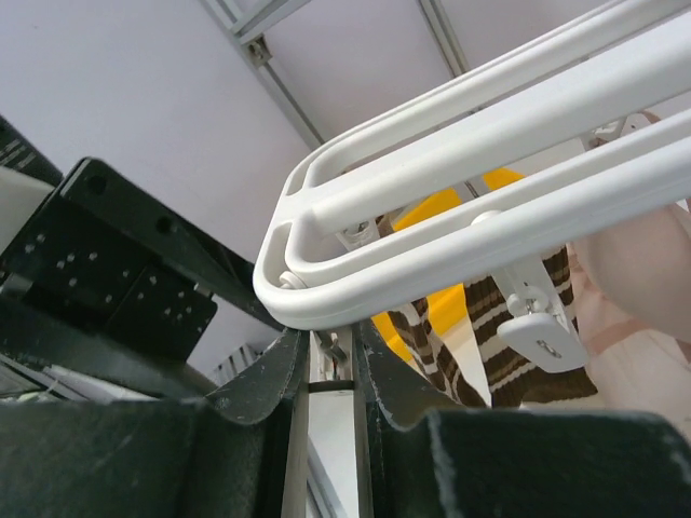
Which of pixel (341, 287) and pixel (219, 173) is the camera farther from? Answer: Looks like pixel (219, 173).
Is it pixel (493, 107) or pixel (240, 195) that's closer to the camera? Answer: I'd say pixel (493, 107).
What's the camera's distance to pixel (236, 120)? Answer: Maybe 30 inches.
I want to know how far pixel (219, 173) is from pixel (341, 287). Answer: Looks like 28 inches.
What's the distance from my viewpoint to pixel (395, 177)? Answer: Looks like 6 inches.
